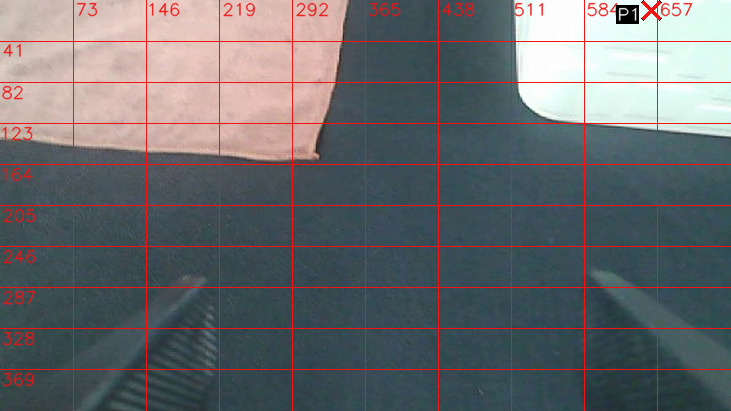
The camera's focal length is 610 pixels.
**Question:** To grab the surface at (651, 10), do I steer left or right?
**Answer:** The surface at (651, 10) lies to the gripper's right.

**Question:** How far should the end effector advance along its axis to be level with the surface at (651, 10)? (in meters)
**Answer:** Along the tool axis, the surface at (651, 10) sits beyond the tool tip by 0.268 m.

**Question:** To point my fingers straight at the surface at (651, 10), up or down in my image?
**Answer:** For pointing at the surface at (651, 10), the required shift in the wrist image is up.

